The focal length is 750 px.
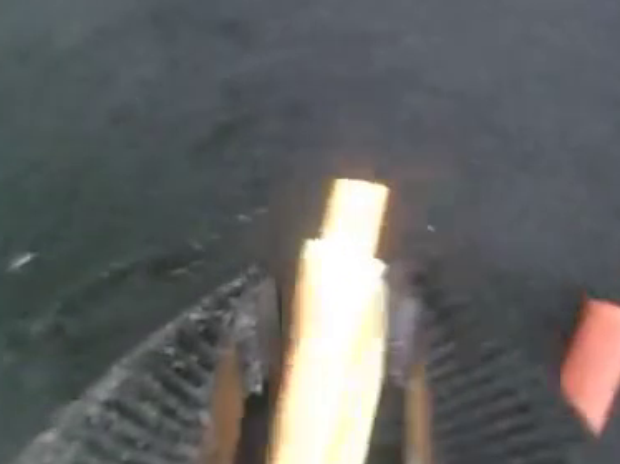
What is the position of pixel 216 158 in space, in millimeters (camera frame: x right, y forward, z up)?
(-15, 122, 12)

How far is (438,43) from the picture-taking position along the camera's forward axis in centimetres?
12.2

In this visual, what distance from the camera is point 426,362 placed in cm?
10.5

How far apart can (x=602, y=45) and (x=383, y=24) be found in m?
0.037

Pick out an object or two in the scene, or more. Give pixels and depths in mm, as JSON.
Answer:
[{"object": "orange stick", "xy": [324, 373], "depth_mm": 117}]

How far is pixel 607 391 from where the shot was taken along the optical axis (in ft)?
0.417

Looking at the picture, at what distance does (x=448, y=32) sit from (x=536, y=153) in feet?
0.083

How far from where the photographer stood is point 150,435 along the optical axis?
9.4cm

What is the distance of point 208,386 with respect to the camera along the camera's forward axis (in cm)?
10.1

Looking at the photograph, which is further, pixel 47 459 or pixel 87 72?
pixel 87 72

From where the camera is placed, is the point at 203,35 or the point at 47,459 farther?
the point at 203,35

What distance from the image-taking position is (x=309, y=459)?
0.117 metres

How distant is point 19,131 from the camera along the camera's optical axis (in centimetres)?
11.9

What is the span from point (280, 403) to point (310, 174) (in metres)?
0.037

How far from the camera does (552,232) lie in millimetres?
128

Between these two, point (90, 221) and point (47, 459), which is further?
point (90, 221)

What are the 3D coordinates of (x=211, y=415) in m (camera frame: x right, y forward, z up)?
(-0.013, 0.099, -0.024)

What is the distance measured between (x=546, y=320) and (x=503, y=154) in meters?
0.030
